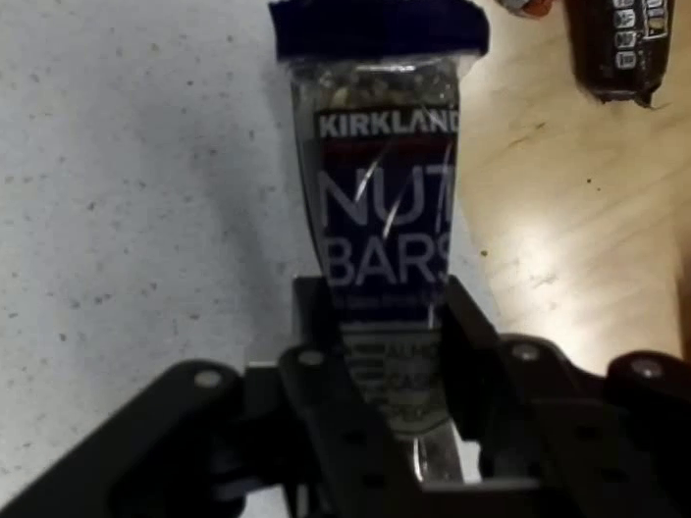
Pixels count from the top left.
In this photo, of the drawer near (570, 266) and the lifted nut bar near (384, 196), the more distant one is the drawer.
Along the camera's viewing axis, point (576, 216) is 36.5 cm out.
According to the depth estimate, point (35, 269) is 21.1 cm from the camera.
